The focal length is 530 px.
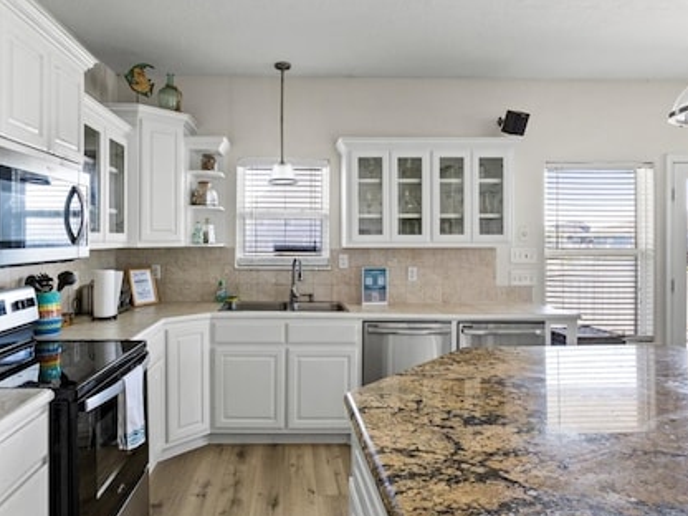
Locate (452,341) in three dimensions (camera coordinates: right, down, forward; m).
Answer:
(0.68, 0.53, 3.50)

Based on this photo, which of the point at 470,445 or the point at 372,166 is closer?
the point at 470,445

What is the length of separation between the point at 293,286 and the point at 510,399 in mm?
2573

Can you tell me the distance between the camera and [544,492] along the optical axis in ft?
3.15

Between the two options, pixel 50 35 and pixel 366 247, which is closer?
pixel 50 35

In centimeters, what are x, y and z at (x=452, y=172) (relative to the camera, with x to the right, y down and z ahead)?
(75, -60, 388)

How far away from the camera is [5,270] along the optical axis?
2376mm

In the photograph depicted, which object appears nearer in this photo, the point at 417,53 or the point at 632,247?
the point at 417,53

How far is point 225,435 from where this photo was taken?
3.45 m

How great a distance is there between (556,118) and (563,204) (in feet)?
2.16

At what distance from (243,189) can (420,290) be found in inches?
60.9

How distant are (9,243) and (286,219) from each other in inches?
95.6

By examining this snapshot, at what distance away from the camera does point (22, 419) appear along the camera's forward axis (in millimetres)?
1410

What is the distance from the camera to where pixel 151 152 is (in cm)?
341

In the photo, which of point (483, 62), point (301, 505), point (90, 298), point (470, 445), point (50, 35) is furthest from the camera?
point (483, 62)

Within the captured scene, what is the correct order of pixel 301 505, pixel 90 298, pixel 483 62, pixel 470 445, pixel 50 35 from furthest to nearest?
pixel 483 62, pixel 90 298, pixel 301 505, pixel 50 35, pixel 470 445

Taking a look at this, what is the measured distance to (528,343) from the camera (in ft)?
11.8

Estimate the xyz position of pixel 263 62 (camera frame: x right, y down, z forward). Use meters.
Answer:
(-0.56, -1.35, 3.64)

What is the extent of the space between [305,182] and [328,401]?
1643 mm

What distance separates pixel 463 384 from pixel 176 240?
243cm

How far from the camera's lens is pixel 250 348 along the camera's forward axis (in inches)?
133

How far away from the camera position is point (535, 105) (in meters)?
4.25

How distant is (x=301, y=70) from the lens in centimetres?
383
